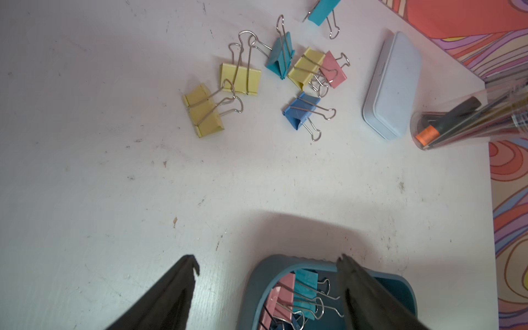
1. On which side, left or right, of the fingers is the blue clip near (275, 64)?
right
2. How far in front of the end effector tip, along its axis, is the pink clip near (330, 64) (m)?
Looks like 0.269 metres.
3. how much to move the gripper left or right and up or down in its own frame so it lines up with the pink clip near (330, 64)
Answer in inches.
To line the gripper up with the pink clip near (330, 64) in its own frame, it should move 4.2 inches to the right and 3.3 inches up.
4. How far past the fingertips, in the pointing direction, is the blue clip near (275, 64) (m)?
The blue clip near (275, 64): 0.237 metres.
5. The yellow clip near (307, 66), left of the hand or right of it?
That's right.
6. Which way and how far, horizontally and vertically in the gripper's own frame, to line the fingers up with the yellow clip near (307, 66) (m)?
It's 0.063 metres to the right and 0.082 metres up.
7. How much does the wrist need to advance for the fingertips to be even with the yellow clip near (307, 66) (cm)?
24.2 centimetres in the pointing direction.
